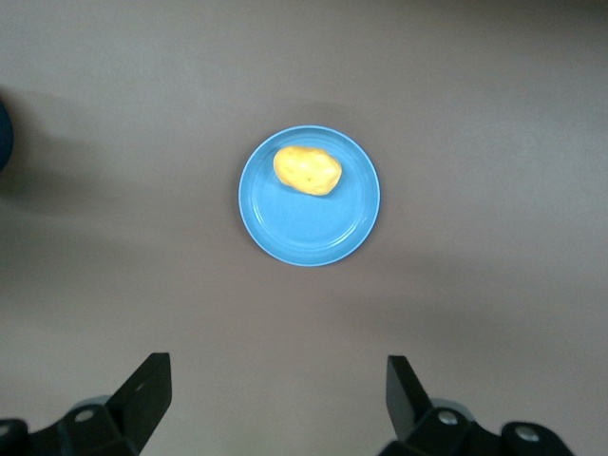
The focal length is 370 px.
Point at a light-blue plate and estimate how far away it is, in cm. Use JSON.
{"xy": [307, 230], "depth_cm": 53.7}
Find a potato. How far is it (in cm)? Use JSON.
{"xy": [309, 170], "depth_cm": 47.6}
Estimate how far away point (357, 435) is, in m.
0.61
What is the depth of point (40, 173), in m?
0.54
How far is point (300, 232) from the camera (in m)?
0.54
